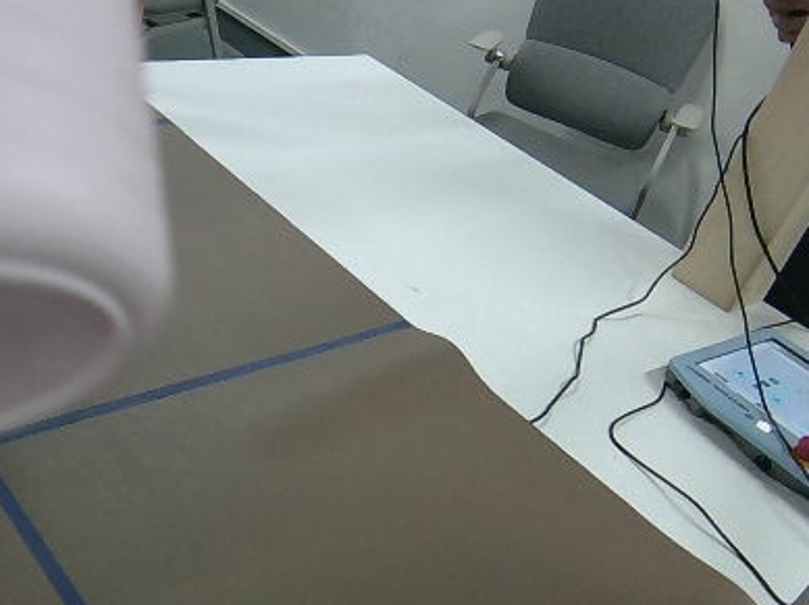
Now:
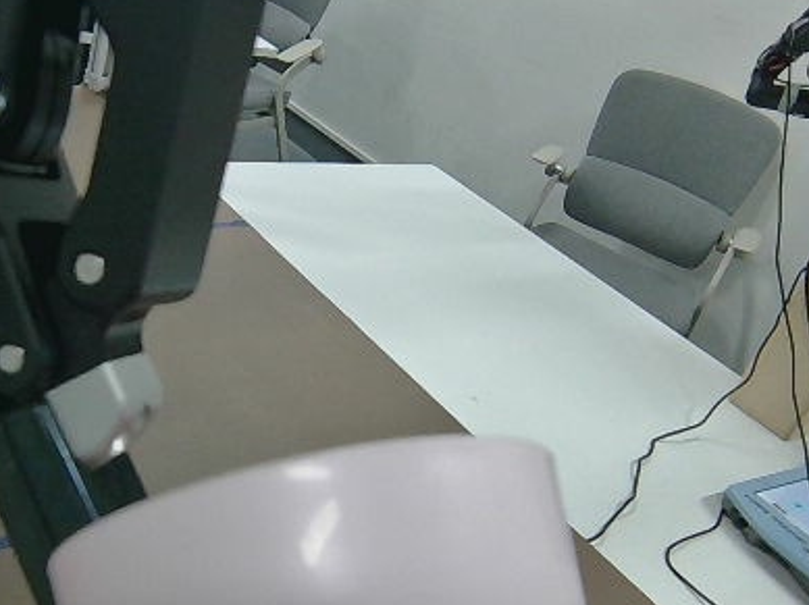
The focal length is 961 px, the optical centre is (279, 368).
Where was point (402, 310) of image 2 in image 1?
[339, 204]
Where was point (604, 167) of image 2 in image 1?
[544, 50]
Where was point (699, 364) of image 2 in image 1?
[641, 241]
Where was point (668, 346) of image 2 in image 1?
[610, 225]
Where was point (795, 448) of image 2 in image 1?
[736, 317]
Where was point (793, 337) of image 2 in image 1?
[731, 207]
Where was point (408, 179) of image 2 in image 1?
[344, 72]
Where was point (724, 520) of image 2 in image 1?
[668, 393]
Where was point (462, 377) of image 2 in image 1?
[402, 268]
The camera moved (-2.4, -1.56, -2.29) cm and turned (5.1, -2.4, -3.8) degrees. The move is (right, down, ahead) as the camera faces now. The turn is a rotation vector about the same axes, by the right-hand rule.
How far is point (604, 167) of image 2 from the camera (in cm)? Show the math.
Same point in image 1: (544, 50)
Lens distortion: small
Corrected for the turn = (544, 50) rotated by (-5.1, 2.4, 3.8) degrees = (598, 158)
Disparity in y = 158 - 167 = -9 px, too small to triangulate
Estimated depth ≈ 259.4 cm
